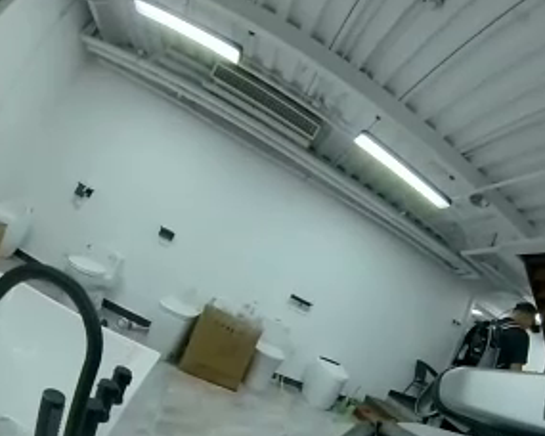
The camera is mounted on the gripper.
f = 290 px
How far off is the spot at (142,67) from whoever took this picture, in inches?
131.8 in
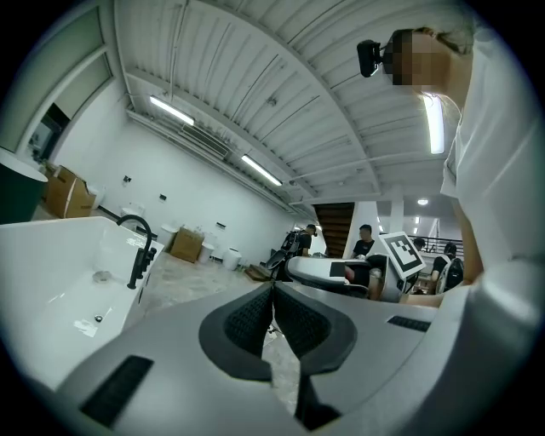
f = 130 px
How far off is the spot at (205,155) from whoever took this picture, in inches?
115.7 in
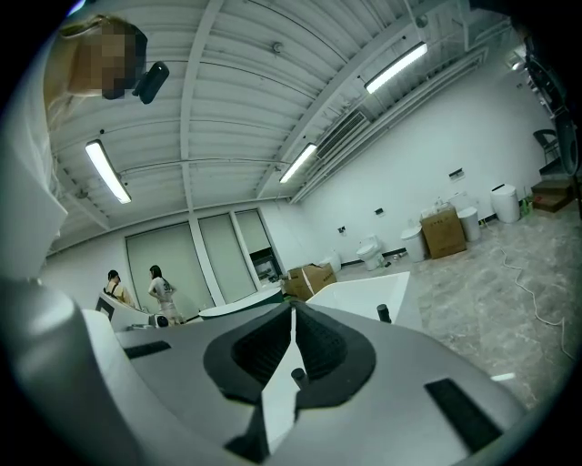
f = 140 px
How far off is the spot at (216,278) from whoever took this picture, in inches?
109.1 in
